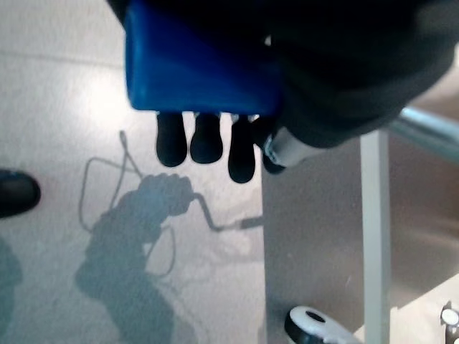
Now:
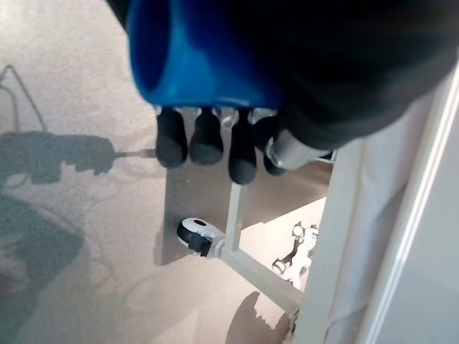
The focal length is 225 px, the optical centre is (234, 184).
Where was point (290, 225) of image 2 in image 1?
[436, 309]
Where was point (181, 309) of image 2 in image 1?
out of view
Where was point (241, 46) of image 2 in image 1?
moved
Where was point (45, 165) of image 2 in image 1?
[142, 249]
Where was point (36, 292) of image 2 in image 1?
out of view
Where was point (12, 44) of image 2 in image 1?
[118, 130]
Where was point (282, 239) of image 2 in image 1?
[427, 332]
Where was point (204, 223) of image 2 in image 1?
[320, 318]
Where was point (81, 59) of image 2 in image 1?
hidden
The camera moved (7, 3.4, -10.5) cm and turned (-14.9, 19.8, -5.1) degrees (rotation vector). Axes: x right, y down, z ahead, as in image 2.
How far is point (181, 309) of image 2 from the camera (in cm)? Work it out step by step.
In image 1: out of view, so can't triangulate
Estimated depth ≈ 82.5 cm
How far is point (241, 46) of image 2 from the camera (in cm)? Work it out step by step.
In image 1: it moved, so can't triangulate
Estimated depth ≈ 6.7 cm
